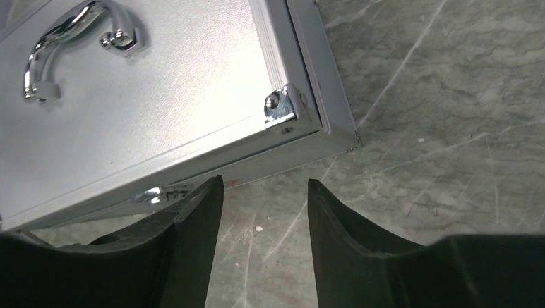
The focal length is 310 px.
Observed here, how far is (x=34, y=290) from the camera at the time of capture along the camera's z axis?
0.039 meters

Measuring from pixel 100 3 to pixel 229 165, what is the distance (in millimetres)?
120

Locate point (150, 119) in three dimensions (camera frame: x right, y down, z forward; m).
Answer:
(-0.065, -0.018, 0.163)

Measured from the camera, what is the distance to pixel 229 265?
32.4cm

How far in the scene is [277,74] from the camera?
13.1 centimetres

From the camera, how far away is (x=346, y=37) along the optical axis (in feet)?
0.928

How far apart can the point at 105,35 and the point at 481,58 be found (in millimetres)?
266

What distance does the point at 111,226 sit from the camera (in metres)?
0.405

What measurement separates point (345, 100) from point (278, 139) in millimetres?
137

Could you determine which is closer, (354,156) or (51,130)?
(51,130)

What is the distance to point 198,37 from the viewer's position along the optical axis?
152 millimetres

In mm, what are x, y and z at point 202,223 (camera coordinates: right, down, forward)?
(-25, 25, 110)

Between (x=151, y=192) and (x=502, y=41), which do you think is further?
(x=502, y=41)

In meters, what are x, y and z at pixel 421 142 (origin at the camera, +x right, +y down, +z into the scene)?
(0.123, -0.009, 0.251)

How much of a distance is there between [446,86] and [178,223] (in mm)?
242

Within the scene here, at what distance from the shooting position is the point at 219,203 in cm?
14.2

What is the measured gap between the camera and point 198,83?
15.0 centimetres

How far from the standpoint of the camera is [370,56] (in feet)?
0.894

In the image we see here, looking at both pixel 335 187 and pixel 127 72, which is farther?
pixel 335 187

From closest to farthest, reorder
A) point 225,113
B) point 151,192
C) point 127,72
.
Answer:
point 225,113 → point 127,72 → point 151,192

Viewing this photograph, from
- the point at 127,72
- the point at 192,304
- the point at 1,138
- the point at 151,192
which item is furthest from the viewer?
the point at 1,138

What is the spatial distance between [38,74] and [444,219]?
313 mm

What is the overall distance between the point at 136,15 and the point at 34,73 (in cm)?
9.1
